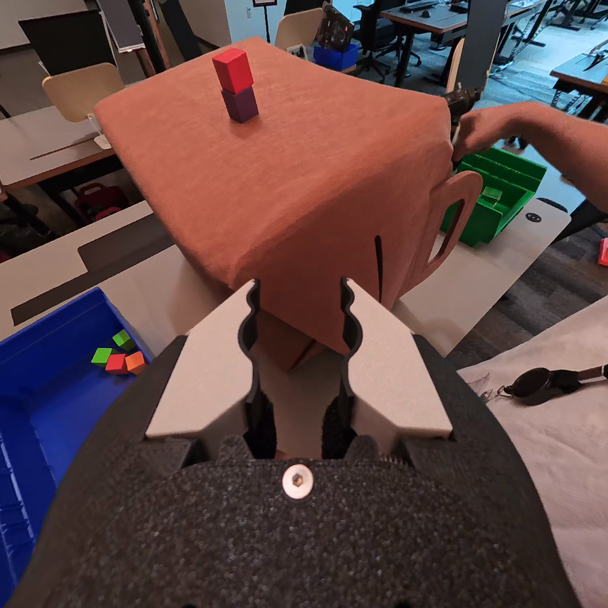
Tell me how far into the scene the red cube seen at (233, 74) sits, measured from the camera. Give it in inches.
~9.7 inches
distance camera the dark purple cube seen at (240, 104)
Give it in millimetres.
~266 millimetres
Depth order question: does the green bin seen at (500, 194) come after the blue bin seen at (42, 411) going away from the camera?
yes
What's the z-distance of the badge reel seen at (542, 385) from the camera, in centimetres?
~22.5 centimetres
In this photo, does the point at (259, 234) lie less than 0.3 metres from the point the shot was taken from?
yes
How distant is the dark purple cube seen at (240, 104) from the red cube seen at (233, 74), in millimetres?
~24 millimetres
